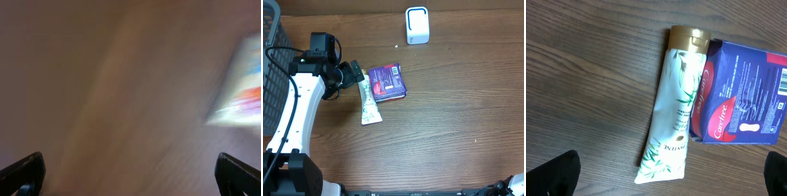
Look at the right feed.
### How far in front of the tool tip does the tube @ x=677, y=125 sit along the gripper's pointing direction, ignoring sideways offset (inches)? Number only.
4.1

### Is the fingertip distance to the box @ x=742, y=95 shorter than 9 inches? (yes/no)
Yes

